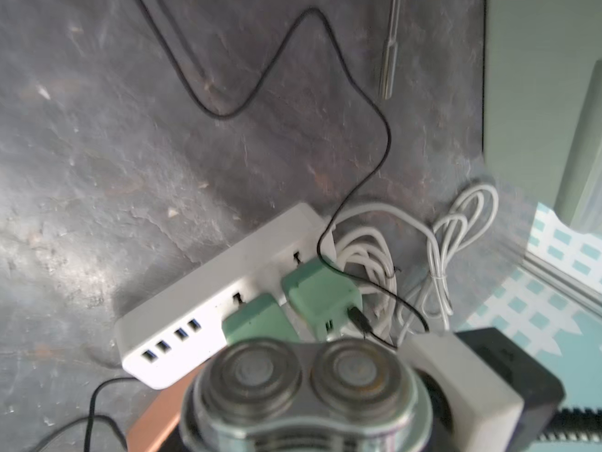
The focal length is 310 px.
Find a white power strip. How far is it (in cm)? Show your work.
Position in the image: (169, 334)
Opposite edges: (123, 366), (319, 235)
Size in pixels = sqrt((319 - 123)^2 + (366 - 235)^2) = 236 px
Real size ≈ 14.7 cm
Depth = focal length * real size / size in pixels = 310 * 14.7 / 236 = 19.3 cm
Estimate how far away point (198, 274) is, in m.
0.211
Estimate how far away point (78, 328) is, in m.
0.191
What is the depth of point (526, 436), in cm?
10.5
